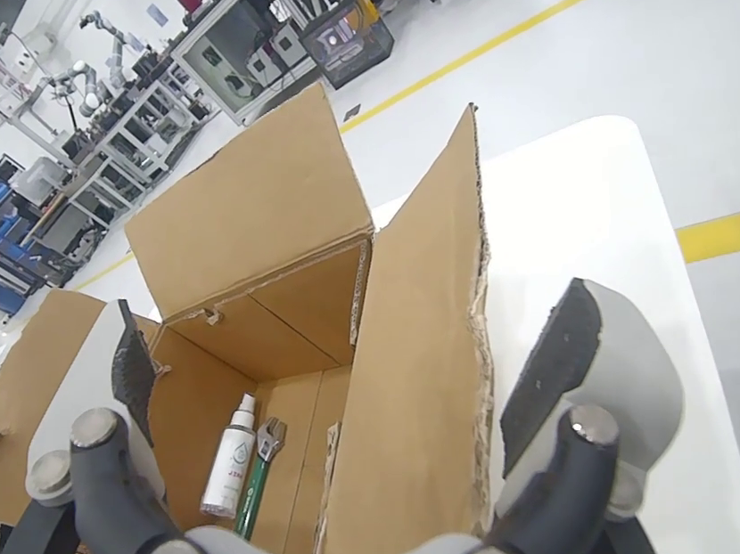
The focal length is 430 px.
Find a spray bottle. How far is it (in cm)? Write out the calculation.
Position in the image: (230, 455)
Edges: (216, 516), (249, 395)
Span in the image = √((249 - 216)² + (516 - 395)²) = 125 px
Actual span ≈ 13.2 cm
Depth = focal length × actual span / span in the image = 430 × 13.2 / 125 = 45.4 cm
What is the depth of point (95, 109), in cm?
448.7
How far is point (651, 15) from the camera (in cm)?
138.3
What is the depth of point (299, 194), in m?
0.333
